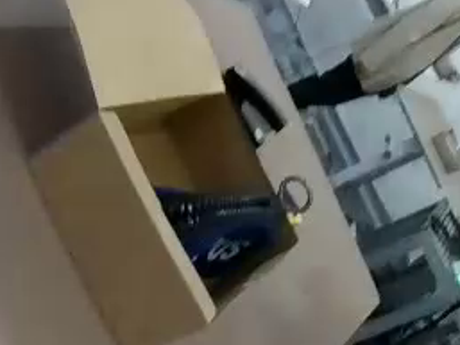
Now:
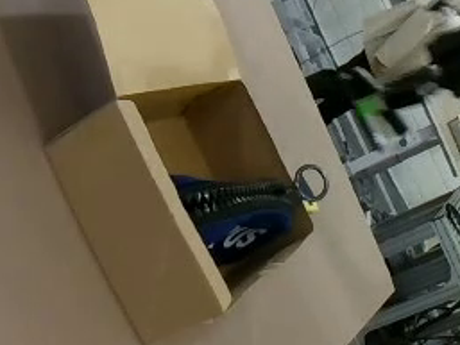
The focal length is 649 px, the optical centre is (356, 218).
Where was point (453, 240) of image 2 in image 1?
[438, 251]
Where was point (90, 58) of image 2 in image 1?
[73, 70]
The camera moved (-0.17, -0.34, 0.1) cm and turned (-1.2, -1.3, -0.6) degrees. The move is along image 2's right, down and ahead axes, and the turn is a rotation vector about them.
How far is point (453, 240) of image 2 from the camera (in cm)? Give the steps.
Match in image 1: (438, 251)
Lens distortion: small
With the camera's turn undone = (438, 251) rotated by (1.2, 1.3, 0.6) degrees = (453, 238)
Parallax in y = 238 − 240 = -2 px, too small to triangulate
Depth by eye ≈ 256.7 cm
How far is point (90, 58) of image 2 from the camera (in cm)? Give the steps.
Match in image 1: (73, 70)
Lens distortion: too large to triangulate
Depth by eye ≈ 57.9 cm
